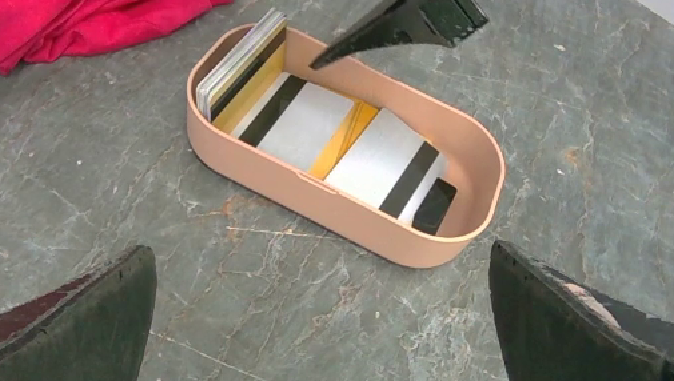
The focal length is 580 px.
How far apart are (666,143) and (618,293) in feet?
0.547

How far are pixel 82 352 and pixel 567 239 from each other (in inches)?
13.70

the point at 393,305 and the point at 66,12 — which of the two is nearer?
the point at 393,305

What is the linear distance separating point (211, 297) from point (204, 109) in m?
0.101

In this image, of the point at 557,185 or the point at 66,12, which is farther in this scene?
the point at 557,185

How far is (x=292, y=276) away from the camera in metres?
0.322

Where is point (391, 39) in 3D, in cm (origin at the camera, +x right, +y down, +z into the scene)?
(2.4, -6.8, 25.8)

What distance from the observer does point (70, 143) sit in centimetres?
33.1

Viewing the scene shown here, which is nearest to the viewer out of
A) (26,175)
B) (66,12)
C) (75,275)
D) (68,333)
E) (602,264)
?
(68,333)

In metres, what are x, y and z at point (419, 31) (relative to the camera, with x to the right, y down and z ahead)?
(0.034, -0.066, 0.239)

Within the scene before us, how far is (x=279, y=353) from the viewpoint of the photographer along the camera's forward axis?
0.296m

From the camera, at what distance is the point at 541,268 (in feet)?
0.391

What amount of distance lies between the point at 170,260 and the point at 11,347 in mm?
230

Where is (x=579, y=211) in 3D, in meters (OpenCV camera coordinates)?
(0.169, 0.014, 0.403)

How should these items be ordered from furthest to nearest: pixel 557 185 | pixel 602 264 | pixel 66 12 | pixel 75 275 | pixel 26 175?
pixel 557 185 → pixel 602 264 → pixel 66 12 → pixel 26 175 → pixel 75 275

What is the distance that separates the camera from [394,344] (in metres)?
0.315

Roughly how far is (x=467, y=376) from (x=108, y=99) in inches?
10.57

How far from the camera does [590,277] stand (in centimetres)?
37.4

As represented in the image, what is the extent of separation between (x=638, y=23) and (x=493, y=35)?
179 millimetres

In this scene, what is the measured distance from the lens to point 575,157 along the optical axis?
0.433 metres

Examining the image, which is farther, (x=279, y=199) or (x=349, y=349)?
(x=279, y=199)

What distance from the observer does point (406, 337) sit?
31.9cm

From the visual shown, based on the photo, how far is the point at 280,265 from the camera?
323 mm
